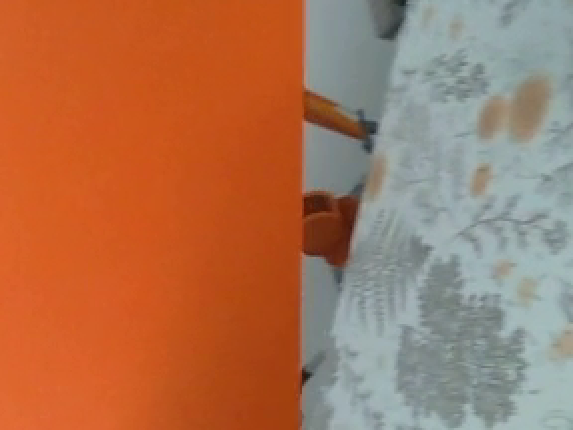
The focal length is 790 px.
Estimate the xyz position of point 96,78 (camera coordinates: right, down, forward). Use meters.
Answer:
(-0.027, -0.019, 0.114)

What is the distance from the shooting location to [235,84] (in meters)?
0.109

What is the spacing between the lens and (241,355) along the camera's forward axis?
109 mm

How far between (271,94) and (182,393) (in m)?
0.044

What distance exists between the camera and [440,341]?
48.7cm

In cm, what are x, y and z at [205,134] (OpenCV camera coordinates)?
(-1.1, -1.1, 11.0)

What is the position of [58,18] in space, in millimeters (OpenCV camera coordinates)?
(-33, -28, 116)

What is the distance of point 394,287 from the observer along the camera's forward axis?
57.0 cm

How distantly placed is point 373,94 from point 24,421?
0.656 meters

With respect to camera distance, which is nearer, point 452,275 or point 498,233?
point 498,233

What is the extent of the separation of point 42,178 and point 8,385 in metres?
0.032

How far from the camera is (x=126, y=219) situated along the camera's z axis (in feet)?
0.370

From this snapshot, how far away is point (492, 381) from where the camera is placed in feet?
1.381

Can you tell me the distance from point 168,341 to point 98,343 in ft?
0.035

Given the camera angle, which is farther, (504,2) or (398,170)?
(398,170)

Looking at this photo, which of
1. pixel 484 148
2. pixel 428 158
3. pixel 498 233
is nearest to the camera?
pixel 498 233

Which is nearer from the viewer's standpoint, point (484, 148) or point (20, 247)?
point (20, 247)

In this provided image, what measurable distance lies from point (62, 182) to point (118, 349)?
0.085 feet

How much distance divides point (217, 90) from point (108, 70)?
0.055ft

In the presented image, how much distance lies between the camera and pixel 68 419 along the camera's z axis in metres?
0.114

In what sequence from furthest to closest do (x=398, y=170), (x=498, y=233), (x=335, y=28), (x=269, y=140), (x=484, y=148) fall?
1. (x=335, y=28)
2. (x=398, y=170)
3. (x=484, y=148)
4. (x=498, y=233)
5. (x=269, y=140)

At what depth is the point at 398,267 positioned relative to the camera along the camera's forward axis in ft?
1.869

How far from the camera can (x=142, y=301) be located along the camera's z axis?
112mm
